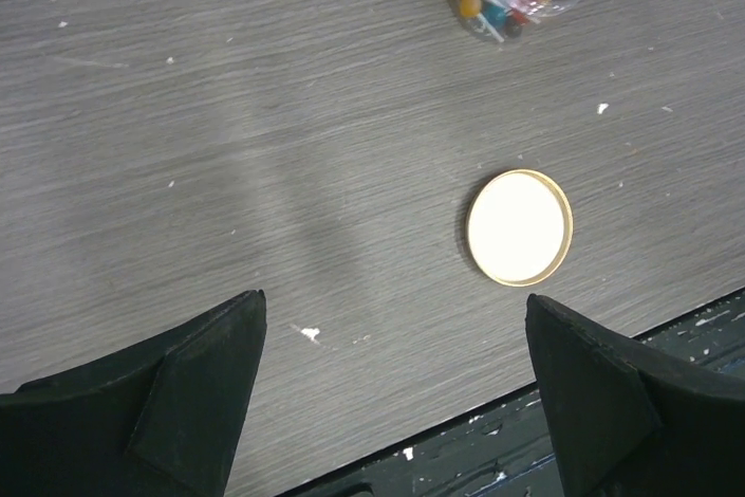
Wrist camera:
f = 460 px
The round lid located at <519, 216> is located 21.6 centimetres from the end effector's fingertips.
